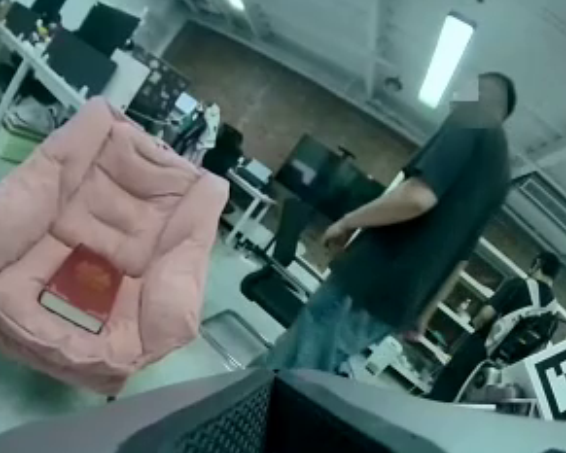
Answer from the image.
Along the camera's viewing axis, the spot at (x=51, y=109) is 182 cm out.
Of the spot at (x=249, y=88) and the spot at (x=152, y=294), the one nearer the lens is the spot at (x=152, y=294).
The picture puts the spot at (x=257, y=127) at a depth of 399 cm.
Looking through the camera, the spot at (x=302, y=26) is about 346 cm away.
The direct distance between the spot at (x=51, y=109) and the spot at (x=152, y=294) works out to 209 cm.
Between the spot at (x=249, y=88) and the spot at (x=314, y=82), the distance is 94 cm.
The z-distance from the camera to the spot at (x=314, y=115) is 386 cm.
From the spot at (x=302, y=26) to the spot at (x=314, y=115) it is 122 cm.
